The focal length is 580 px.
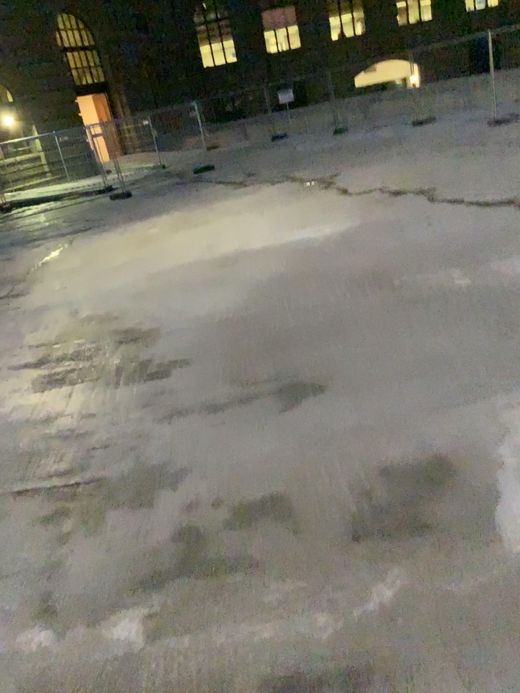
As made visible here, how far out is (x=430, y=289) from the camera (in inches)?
178

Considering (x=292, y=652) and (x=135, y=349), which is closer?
(x=292, y=652)

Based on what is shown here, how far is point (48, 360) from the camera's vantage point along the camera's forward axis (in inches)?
189

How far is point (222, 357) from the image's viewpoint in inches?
162

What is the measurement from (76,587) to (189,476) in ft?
2.39

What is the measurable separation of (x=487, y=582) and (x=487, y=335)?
6.47ft

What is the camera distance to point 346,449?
274cm

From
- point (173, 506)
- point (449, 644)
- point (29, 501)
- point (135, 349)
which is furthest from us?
point (135, 349)

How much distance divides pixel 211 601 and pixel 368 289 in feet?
10.7

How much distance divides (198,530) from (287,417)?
0.92 meters

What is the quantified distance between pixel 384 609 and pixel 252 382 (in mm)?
1934

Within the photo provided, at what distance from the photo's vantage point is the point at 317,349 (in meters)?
3.90

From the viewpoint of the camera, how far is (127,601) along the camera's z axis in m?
2.13

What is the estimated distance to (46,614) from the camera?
2.15 m

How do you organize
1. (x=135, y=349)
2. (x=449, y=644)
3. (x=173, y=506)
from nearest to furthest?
(x=449, y=644) → (x=173, y=506) → (x=135, y=349)

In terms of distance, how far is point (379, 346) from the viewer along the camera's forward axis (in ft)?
12.2

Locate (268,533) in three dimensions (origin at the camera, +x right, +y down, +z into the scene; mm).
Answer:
(38, 780, 2314)

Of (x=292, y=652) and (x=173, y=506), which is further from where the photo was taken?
(x=173, y=506)

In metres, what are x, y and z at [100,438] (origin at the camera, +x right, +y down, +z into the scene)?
(-0.92, 0.58, 3.35)

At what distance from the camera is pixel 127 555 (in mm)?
2359

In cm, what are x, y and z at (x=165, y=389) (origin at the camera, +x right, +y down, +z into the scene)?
(-62, 34, 381)

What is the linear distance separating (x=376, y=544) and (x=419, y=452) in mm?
601

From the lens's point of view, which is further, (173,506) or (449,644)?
(173,506)
